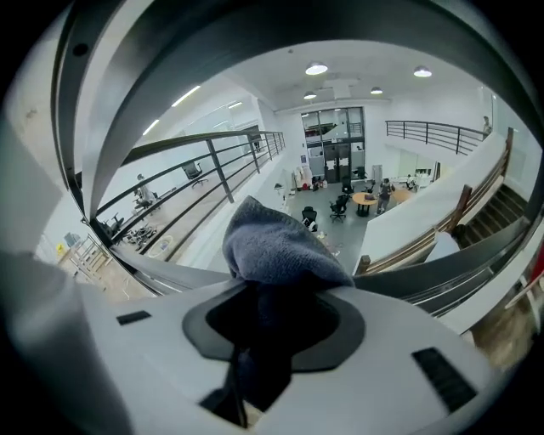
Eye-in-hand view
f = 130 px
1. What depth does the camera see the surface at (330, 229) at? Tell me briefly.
The camera is separated from the surface at (330, 229) by 475cm.
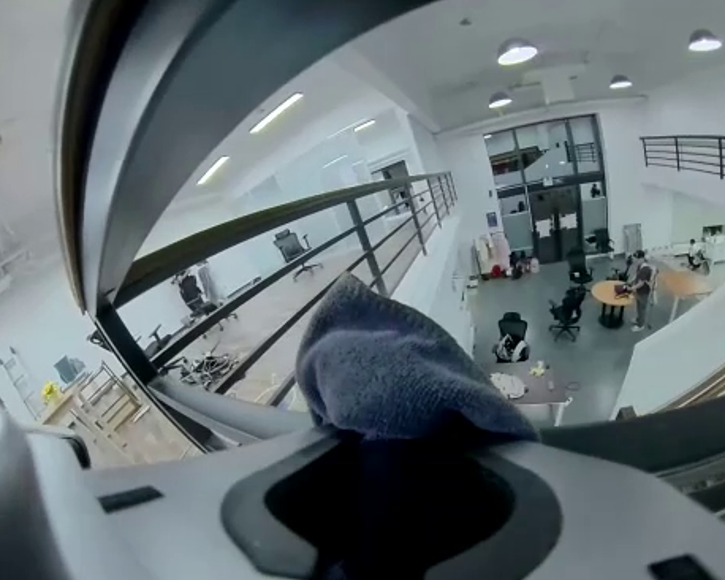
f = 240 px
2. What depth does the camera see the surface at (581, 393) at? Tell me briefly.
The camera is separated from the surface at (581, 393) by 284cm.
